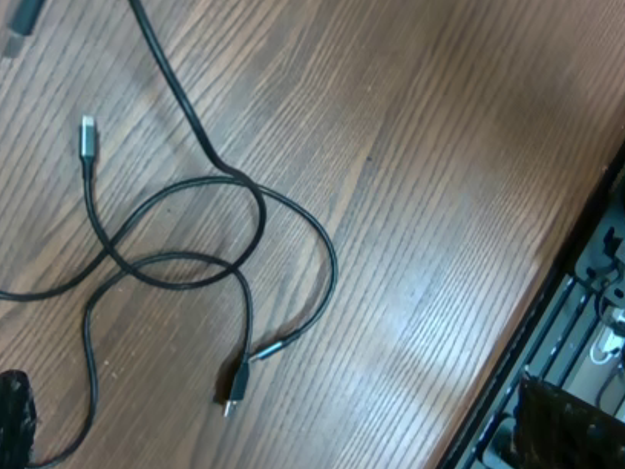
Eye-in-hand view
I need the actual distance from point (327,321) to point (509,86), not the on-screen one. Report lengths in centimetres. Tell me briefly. The estimated distance from point (509,86) to point (327,321) is 25.1 centimetres.
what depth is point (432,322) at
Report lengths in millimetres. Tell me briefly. The distance from the camera to point (432,322) is 426 millimetres.
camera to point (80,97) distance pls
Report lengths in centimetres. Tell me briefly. Point (80,97) lies at roughly 33.6 centimetres from the camera.
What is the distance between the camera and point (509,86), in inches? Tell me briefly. Point (509,86) lies at roughly 16.9 inches from the camera.
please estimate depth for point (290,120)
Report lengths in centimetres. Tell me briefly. From the lens, point (290,120) is about 38.0 centimetres away.
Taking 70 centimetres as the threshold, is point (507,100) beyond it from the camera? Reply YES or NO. NO
